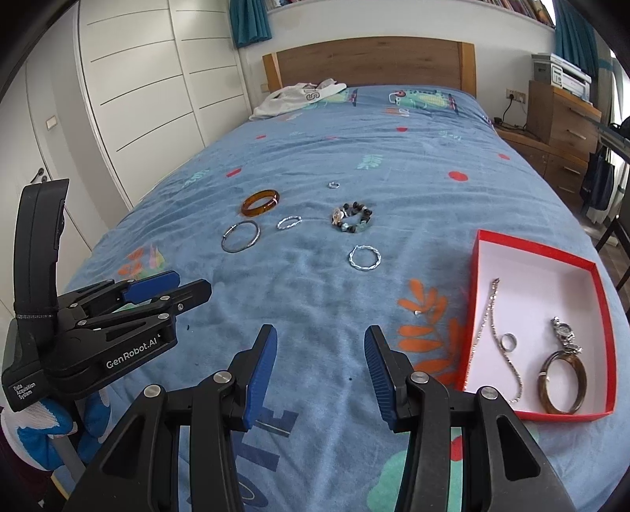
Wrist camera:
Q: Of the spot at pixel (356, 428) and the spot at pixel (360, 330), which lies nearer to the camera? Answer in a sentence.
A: I'd say the spot at pixel (356, 428).
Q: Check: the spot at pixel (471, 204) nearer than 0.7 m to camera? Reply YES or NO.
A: YES
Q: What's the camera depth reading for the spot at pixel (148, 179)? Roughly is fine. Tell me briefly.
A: About 1.05 m from the camera.
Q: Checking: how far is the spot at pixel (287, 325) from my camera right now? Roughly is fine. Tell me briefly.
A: 0.25 m or so.
